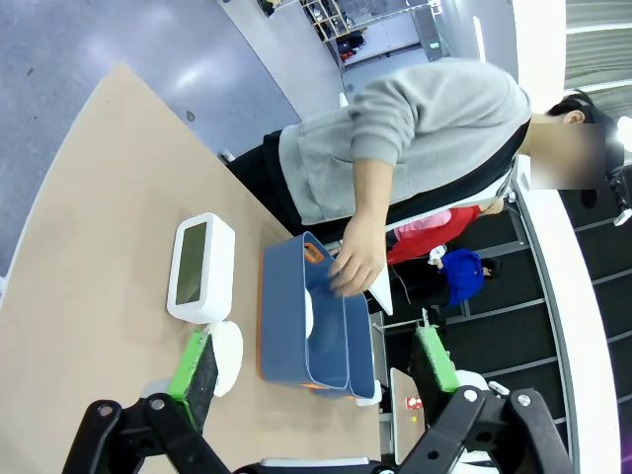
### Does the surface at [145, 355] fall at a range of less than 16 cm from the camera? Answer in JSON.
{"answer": false}

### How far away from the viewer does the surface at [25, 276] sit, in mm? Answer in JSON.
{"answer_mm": 250}

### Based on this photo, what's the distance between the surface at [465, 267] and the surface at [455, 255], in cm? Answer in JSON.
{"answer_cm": 15.3}

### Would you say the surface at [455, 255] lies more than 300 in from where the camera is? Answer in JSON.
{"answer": false}

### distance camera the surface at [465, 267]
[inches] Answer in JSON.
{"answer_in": 123.8}

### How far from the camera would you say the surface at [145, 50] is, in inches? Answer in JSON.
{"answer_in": 62.1}

